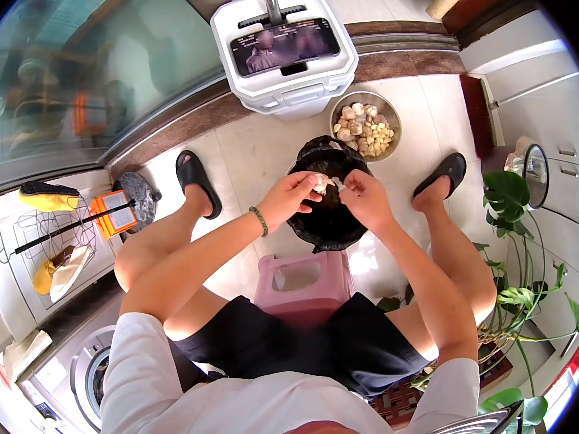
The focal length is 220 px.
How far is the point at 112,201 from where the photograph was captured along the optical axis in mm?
684

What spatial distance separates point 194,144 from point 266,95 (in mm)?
592

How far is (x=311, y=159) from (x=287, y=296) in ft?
1.410

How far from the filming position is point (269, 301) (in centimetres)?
59.6

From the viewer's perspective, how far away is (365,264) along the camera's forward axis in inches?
44.91

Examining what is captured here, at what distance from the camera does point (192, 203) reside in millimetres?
682

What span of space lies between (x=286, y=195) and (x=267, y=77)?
0.636 ft

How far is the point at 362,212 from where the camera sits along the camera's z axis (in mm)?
356

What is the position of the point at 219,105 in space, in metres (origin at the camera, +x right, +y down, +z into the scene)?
(-0.242, -0.402, 0.695)

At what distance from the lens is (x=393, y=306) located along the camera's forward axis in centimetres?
83.3

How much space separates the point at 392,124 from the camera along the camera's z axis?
25.71 inches

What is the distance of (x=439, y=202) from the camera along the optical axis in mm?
605

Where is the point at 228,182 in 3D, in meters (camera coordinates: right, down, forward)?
(-0.222, -0.128, 0.791)

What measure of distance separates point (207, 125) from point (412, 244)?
0.750 metres

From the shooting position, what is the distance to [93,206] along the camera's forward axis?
0.667 metres

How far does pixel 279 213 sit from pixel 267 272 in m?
0.433

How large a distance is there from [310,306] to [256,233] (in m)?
0.285

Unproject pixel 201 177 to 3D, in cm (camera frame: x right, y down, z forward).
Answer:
(-32.4, -15.0, 77.3)
